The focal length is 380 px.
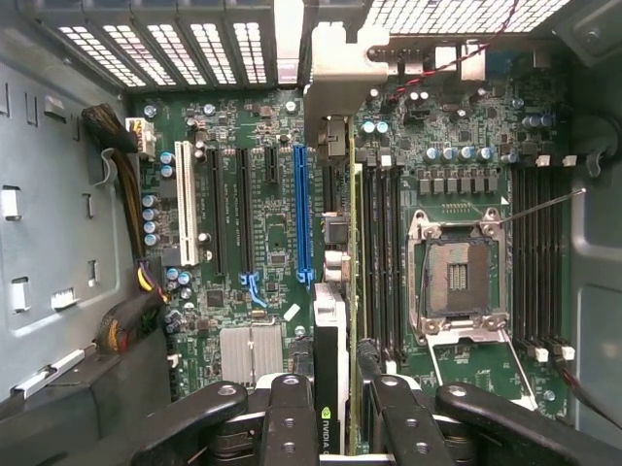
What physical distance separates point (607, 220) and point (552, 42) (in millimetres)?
129

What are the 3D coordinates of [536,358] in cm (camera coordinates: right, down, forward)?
(17.0, 9.1, 28.4)

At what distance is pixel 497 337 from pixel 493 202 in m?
0.10

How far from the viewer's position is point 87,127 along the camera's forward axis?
0.22 m

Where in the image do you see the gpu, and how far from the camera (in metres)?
(328, 349), 0.126 metres

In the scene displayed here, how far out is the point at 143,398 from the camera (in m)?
0.21

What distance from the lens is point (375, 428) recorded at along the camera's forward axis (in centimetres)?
9.6

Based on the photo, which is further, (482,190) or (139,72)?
(482,190)

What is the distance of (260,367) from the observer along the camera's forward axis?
0.28m

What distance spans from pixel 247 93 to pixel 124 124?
88 millimetres

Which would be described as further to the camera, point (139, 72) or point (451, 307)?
point (451, 307)

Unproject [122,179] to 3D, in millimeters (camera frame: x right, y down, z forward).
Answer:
(-125, -39, 254)

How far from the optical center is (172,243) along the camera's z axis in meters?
0.28

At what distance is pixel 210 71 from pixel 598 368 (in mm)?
339

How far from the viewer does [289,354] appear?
28.5 centimetres

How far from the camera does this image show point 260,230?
28.0 cm

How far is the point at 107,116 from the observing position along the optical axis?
207mm

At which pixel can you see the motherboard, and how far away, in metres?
[263,234], 0.281 metres
